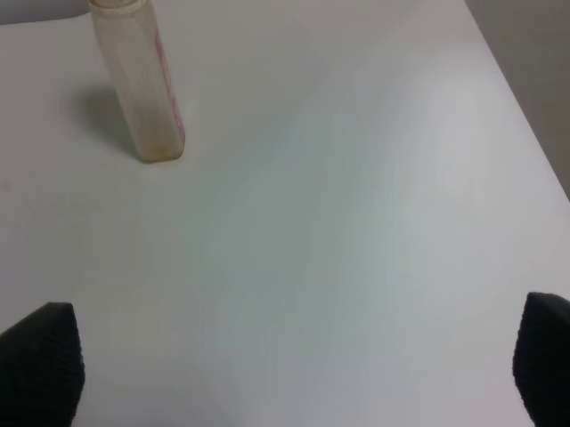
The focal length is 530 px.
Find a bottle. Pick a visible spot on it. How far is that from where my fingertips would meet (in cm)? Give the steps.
Where the fingertips would meet: pixel (303, 354), depth ≈ 12.0 cm
Bottle: pixel (142, 85), depth ≈ 39.6 cm
Forward = object depth - fingertip depth = 39.6 - 12.0 = 27.6 cm
Right of the fingertips ≈ -10.7 cm
Down from the fingertips ≈ -12.7 cm
Total distance = √(forward² + right² + down²) = √(27.6² + (-10.7)² + (-12.7)²) = 32.2 cm
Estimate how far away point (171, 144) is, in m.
0.45
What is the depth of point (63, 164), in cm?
45.8
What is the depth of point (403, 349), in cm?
35.1
